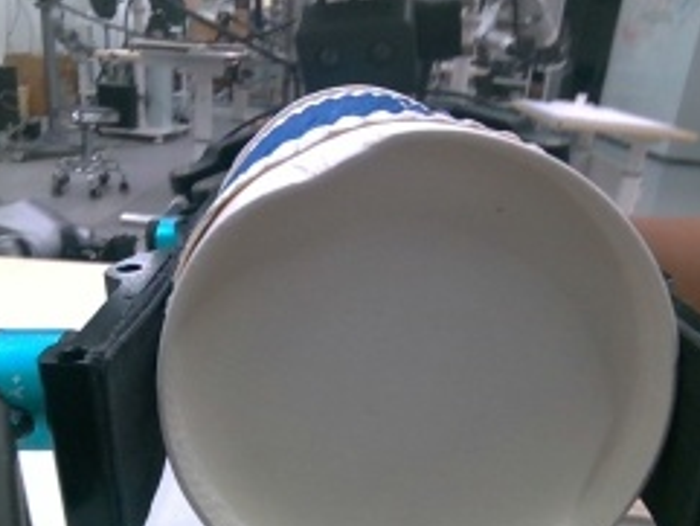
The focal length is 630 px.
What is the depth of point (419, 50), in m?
0.217
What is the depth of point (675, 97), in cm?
490.7
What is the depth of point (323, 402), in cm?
7.5
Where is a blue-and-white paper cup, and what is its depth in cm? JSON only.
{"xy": [419, 344], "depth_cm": 7.4}
